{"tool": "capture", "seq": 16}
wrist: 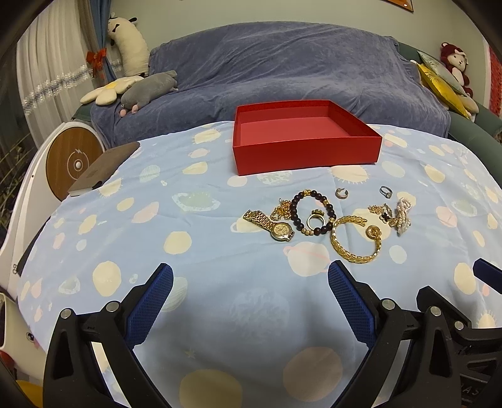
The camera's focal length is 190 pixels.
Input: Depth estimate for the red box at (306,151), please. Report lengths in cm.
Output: 26.7
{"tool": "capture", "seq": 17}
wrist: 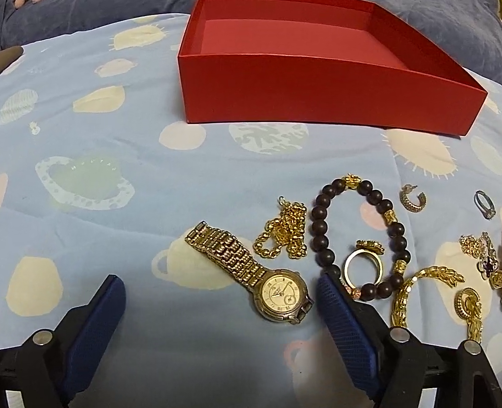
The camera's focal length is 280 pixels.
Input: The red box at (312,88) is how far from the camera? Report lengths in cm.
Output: 16.6
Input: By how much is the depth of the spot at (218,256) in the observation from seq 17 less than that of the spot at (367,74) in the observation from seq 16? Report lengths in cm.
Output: 73.7
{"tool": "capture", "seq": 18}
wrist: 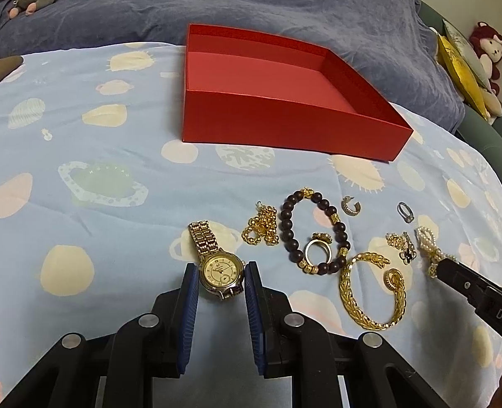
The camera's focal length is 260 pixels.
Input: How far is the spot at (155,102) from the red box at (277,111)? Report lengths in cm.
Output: 12.7
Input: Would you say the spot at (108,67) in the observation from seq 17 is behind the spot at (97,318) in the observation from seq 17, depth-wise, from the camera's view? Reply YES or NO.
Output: YES
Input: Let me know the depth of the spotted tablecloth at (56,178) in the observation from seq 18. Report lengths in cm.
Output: 15.0
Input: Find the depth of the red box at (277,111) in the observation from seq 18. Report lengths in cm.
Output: 20.0
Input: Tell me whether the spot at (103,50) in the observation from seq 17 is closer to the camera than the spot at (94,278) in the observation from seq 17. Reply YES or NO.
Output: NO
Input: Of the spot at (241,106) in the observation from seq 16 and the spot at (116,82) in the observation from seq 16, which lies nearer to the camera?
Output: spot at (241,106) in the observation from seq 16
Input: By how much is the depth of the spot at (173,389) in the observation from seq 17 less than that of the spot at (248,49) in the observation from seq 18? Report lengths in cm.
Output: 27.1
